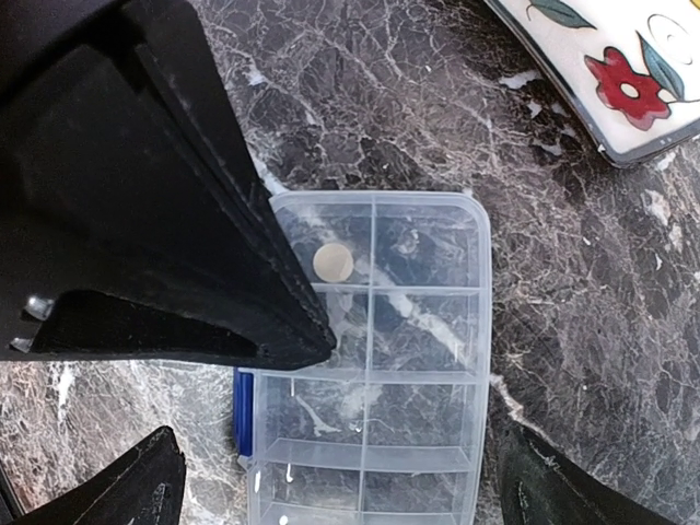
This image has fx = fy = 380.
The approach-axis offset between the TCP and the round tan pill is 4.3 centimeters.
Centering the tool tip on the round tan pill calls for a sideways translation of 0.2 centimeters to the left.
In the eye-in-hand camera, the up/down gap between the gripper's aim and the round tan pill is 3.7 centimeters up.
